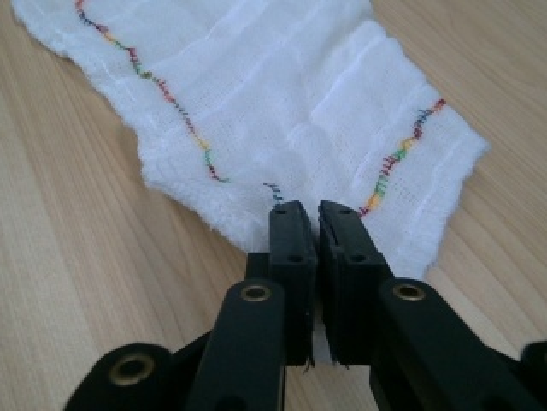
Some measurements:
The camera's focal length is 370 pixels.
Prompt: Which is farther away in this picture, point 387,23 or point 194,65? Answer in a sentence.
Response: It would be point 387,23.

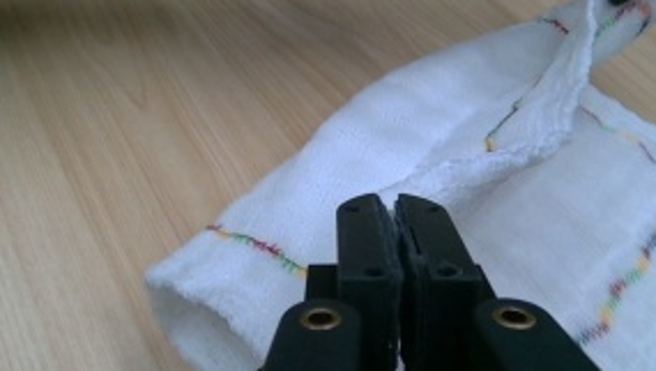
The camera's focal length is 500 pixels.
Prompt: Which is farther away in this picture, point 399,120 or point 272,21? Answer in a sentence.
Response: It would be point 272,21.

